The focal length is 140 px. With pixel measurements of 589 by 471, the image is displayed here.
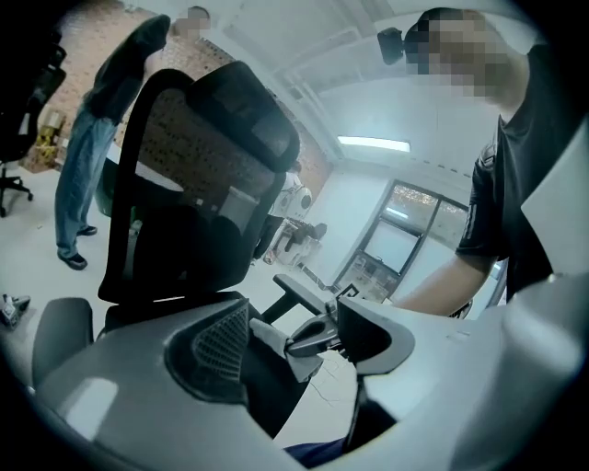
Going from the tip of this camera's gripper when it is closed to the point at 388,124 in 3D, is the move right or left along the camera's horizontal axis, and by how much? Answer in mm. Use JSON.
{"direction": "right", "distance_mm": 1457}

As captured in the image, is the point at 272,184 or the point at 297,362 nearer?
the point at 297,362

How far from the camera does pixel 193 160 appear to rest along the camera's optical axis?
4.892ft

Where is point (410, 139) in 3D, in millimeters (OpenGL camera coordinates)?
(1842, 1502, -1559)

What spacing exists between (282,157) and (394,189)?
298.3 centimetres

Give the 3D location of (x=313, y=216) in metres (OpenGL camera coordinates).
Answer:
(0.431, 0.398, -3.174)

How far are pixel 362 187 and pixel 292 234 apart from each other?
175.6 cm

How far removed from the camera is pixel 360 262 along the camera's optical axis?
2608 millimetres

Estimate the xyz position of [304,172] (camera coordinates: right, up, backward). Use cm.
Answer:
(19.9, 130.1, -279.2)

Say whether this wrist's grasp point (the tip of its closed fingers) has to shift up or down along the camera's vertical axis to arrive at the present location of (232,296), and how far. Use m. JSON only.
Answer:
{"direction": "down", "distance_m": 0.206}

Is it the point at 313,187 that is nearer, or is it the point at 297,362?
the point at 297,362

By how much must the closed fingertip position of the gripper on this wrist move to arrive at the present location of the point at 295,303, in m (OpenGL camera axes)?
(-0.004, -0.188, -0.343)

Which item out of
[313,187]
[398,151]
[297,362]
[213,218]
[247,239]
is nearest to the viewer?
[297,362]

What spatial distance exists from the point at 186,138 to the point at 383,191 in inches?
130.73

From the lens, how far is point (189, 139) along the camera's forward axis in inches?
52.47

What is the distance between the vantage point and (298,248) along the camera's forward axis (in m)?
2.602

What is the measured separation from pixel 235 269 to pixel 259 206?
0.831 feet

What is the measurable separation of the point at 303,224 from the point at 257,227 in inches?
87.45

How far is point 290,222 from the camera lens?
111.09 inches

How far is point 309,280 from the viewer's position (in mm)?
2650

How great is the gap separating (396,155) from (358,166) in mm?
861

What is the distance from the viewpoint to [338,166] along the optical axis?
123.13 inches

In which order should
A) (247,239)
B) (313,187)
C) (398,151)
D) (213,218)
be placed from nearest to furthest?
(213,218) → (247,239) → (398,151) → (313,187)

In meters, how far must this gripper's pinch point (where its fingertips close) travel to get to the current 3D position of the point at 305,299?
0.355

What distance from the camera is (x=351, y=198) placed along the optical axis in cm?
274.1

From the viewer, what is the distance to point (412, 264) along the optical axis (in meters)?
1.998

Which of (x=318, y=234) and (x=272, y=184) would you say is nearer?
(x=272, y=184)
